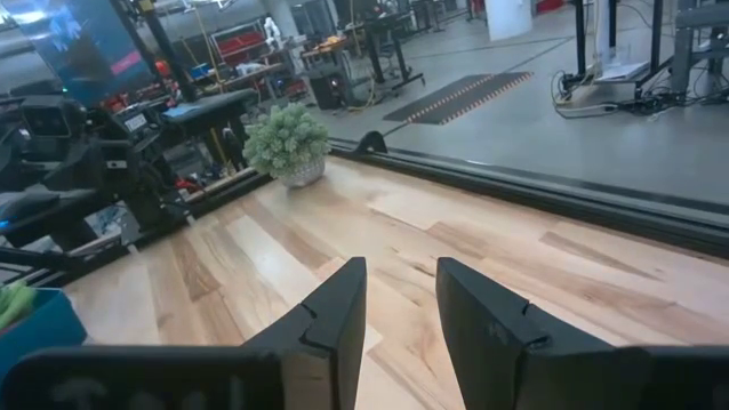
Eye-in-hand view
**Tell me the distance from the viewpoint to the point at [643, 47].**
119.3in, roughly.

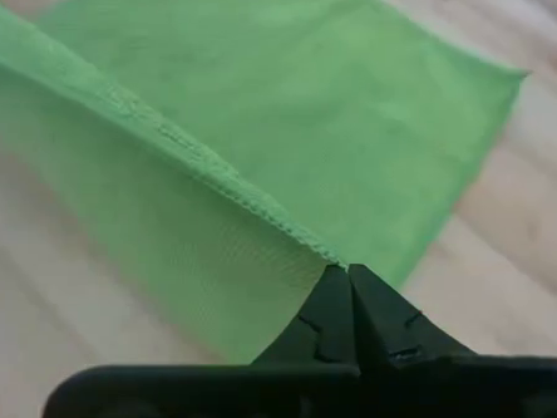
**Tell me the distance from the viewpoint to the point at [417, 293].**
9.0in, roughly.

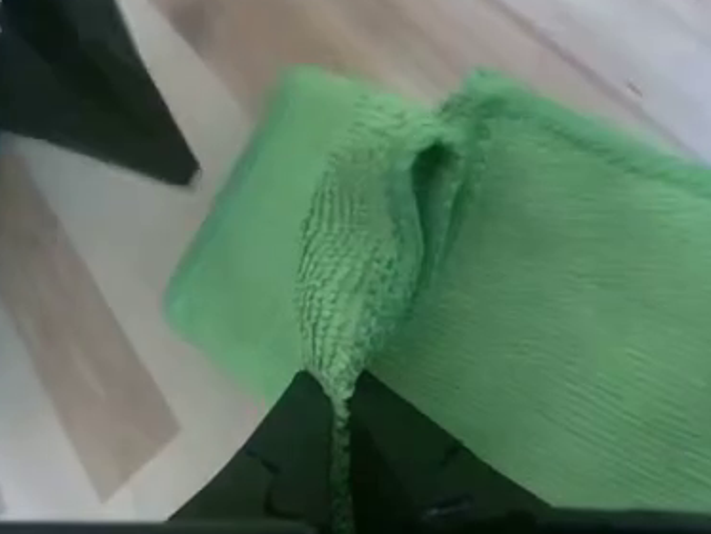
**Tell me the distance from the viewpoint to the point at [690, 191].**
6.4in, roughly.

